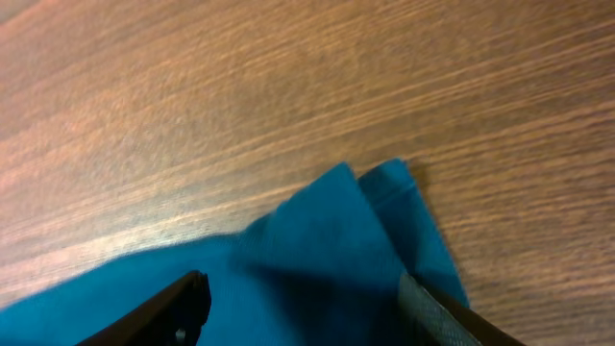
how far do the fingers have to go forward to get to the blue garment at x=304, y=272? About 17 millimeters.
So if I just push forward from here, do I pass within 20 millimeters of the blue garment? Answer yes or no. Yes.
